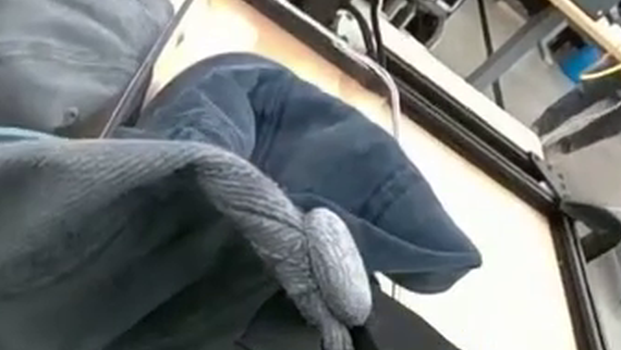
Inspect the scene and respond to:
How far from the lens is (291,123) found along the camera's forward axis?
0.325 meters

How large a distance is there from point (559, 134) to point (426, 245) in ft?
9.702

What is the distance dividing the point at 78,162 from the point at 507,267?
55.1 centimetres

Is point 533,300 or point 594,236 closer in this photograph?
point 533,300

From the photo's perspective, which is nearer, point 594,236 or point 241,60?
point 241,60

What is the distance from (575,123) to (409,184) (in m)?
2.867

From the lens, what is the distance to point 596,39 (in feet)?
7.181

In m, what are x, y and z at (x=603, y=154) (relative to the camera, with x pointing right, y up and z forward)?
(1.780, 0.122, 3.786)

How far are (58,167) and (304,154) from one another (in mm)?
214

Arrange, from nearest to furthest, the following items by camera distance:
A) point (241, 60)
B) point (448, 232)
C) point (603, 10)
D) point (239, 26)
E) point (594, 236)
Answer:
point (448, 232) → point (241, 60) → point (239, 26) → point (594, 236) → point (603, 10)

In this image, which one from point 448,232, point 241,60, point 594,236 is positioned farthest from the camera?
point 594,236

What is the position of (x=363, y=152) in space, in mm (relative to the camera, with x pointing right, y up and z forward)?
(26, 11, 306)

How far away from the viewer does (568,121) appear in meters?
2.909

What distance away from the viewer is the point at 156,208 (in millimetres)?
110

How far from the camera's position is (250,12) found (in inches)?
23.34

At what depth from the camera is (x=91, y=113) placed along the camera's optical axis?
0.283 meters

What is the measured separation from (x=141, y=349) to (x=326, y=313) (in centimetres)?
6.0

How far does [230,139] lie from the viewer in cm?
27.6

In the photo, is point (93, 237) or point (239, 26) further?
point (239, 26)

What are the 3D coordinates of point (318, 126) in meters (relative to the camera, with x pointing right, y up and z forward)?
(0.004, 0.026, 0.323)

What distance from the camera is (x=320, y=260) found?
0.087 metres

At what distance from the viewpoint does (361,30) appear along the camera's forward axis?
1.955 ft

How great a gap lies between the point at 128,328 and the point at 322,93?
0.761 feet
